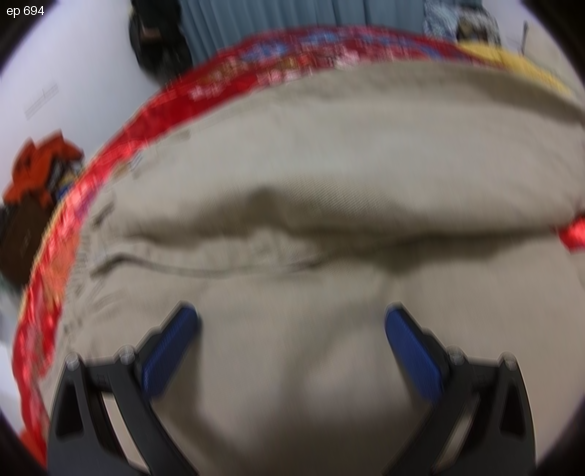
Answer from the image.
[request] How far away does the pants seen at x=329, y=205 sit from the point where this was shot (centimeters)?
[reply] 10.7 centimetres
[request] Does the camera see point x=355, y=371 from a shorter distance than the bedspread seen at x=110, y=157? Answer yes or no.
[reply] yes
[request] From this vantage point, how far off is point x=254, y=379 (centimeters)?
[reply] 8.6 centimetres
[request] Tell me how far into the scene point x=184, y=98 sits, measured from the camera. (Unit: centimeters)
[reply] 33.9 centimetres
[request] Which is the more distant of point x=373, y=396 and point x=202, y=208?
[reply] point x=202, y=208
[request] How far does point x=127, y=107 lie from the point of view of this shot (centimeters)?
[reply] 130.7 centimetres
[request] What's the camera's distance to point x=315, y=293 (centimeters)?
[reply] 10.8 centimetres
